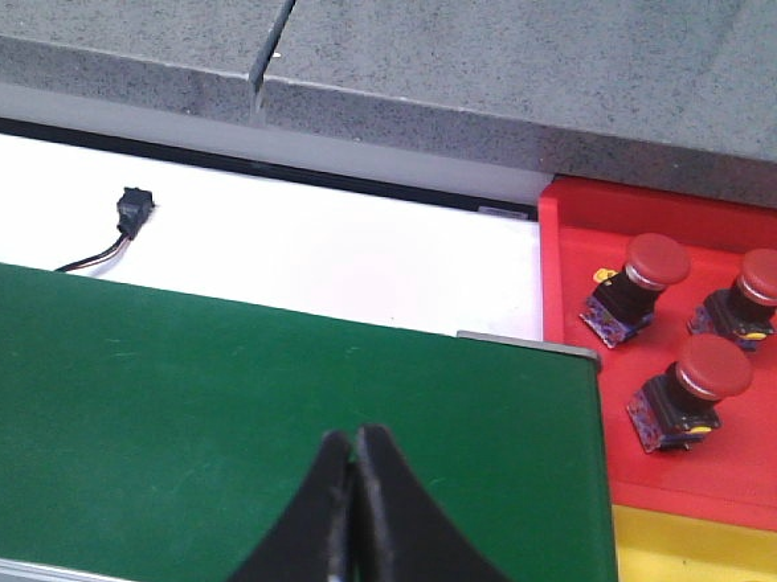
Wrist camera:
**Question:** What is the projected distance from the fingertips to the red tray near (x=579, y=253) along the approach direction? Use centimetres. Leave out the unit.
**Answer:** 37.7

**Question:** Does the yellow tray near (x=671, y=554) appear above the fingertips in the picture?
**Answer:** no

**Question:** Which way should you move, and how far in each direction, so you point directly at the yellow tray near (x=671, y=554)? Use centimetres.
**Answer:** 17.0 right and 18.2 down

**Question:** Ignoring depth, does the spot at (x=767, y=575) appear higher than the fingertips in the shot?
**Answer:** no

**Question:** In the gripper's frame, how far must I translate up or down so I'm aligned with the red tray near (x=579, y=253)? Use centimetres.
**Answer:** 6.7 down

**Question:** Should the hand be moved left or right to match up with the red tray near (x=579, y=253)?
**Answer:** right

